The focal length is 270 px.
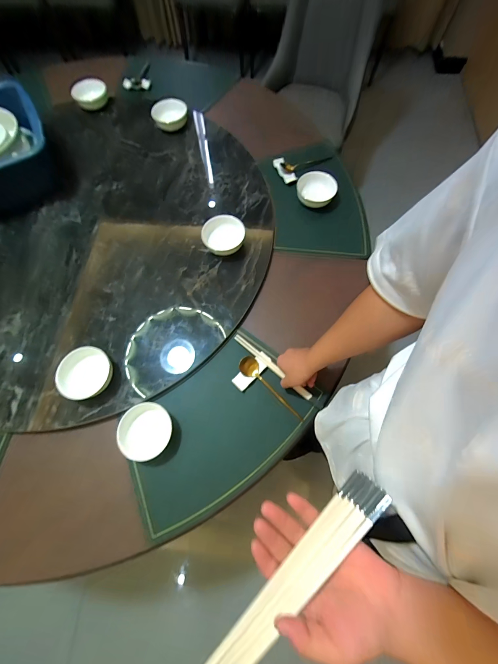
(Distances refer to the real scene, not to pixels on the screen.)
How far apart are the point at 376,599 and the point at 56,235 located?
1.052 m

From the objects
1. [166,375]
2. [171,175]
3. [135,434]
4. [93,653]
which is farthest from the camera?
[93,653]

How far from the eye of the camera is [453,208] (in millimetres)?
263

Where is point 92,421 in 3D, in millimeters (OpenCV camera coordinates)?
(-365, 208, 637)

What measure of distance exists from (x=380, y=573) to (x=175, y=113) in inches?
52.72

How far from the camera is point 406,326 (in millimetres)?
426

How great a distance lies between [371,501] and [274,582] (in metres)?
0.137

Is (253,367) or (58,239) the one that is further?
(58,239)

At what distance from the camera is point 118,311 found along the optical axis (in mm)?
731

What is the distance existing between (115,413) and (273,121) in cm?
113.0

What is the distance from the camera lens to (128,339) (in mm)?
701

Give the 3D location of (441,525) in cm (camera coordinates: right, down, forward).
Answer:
(19.9, 20.0, 28.2)

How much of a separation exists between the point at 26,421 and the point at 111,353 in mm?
237

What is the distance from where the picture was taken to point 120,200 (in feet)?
2.853

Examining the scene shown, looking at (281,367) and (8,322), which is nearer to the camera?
(281,367)

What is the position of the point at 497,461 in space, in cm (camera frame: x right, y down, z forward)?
(18.1, 9.4, 19.9)

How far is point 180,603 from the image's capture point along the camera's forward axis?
127.4 cm

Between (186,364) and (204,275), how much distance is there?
25.3cm

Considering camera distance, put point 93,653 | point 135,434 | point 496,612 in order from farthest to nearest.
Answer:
point 93,653
point 135,434
point 496,612

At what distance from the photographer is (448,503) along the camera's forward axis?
0.872ft

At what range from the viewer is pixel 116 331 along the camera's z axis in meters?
0.713

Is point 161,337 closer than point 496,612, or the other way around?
point 496,612

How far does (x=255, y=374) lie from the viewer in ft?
2.168
